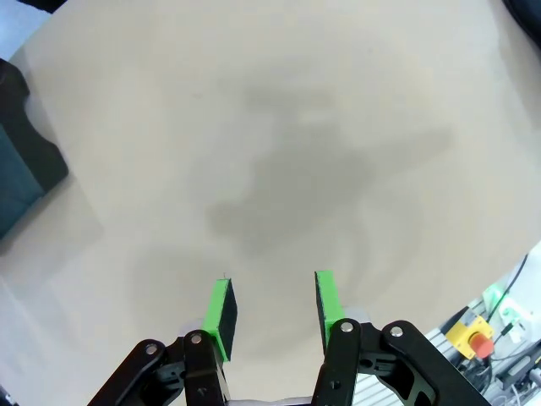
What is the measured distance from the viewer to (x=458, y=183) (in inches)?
12.05

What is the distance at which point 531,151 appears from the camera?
0.301 meters

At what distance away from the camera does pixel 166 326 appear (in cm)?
32.9

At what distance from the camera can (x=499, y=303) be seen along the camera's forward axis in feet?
1.546

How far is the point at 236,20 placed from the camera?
267mm

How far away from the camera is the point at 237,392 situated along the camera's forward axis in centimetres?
35.1

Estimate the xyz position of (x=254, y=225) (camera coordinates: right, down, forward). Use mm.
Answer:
(-17, 18, 308)

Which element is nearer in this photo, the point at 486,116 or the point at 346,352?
the point at 346,352

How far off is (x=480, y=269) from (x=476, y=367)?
364mm

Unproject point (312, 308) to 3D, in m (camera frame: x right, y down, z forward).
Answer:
(0.046, 0.112, 0.328)

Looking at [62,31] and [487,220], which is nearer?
[62,31]

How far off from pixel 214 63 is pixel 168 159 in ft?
0.347

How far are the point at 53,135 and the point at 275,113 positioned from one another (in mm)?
251

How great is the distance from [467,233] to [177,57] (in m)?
0.379

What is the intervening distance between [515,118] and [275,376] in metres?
0.451

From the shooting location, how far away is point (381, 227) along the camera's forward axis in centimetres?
31.3

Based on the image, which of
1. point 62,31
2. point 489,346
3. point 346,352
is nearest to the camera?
point 346,352

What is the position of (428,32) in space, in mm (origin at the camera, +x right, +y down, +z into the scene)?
(176, -195, 272)

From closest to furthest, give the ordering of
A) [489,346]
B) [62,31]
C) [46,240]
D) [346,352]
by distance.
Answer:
[346,352], [62,31], [46,240], [489,346]

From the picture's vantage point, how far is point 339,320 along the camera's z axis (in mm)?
107

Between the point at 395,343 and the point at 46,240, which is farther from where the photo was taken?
the point at 46,240

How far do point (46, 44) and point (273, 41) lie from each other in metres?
0.273

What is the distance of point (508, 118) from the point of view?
0.957 ft
